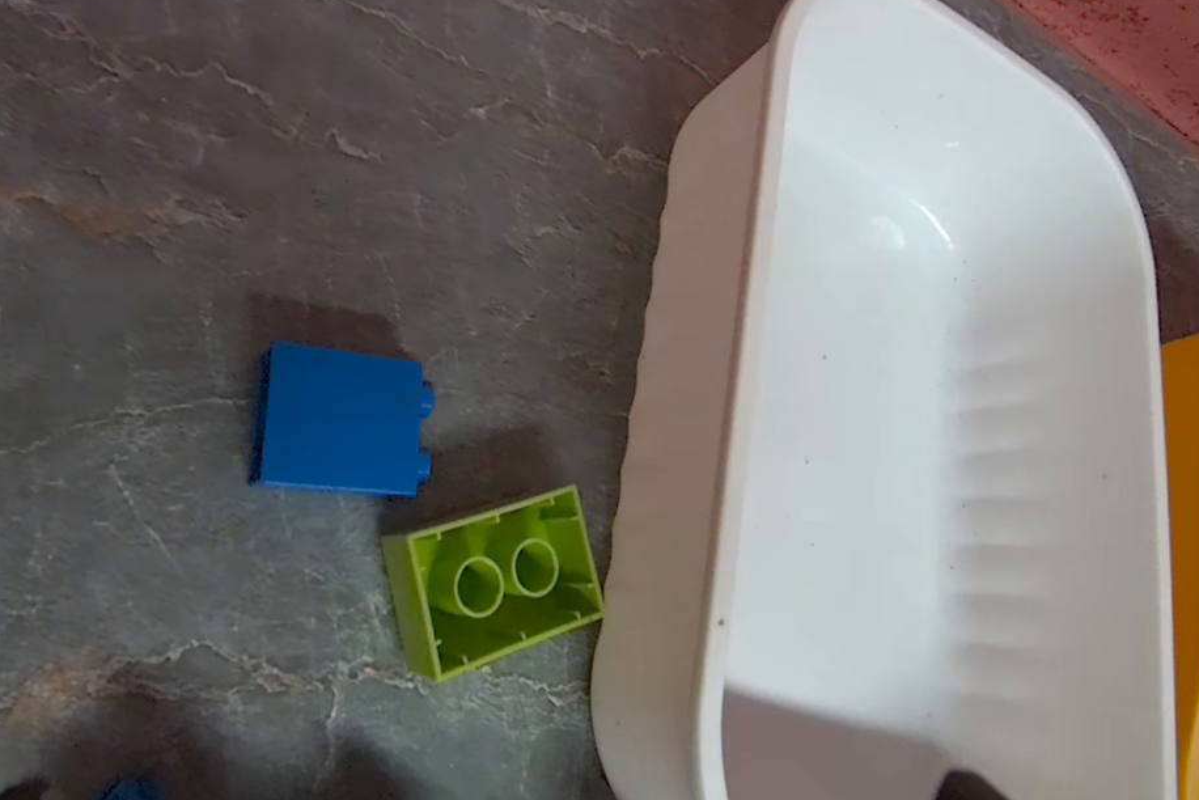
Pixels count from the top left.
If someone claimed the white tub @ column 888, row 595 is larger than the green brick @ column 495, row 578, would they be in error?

no

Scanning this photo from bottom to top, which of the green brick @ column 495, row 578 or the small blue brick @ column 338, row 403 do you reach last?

the small blue brick

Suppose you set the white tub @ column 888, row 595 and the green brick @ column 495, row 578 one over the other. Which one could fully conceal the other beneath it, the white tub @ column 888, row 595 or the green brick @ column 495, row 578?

the white tub

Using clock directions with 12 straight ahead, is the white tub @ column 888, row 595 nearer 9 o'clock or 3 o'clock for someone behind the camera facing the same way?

3 o'clock

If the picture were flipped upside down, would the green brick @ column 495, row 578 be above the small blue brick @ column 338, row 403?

yes

